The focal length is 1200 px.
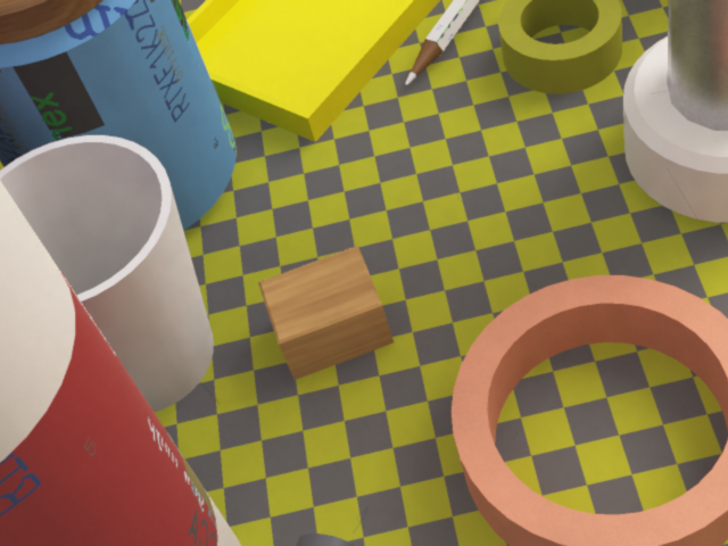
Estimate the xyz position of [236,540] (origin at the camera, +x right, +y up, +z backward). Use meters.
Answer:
(-0.041, -0.085, -0.383)

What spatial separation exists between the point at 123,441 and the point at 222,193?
214mm

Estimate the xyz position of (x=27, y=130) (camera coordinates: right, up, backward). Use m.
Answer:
(-0.117, 0.050, -0.420)

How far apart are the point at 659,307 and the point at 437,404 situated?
0.082 meters

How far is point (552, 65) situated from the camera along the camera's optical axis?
1.562ft

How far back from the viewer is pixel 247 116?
515 mm

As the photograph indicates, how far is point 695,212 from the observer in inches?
16.95

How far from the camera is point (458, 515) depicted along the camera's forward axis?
387 millimetres

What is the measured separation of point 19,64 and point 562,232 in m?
0.201

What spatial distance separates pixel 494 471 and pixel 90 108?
184 mm

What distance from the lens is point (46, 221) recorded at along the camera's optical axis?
1.377 ft

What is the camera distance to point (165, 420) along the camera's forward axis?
1.413 ft

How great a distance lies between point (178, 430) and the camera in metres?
0.427

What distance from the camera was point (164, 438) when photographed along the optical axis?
323 mm

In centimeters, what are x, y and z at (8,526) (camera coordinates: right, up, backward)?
(-7.8, -5.5, -26.4)

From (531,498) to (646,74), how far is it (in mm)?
170

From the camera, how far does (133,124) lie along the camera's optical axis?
428 millimetres
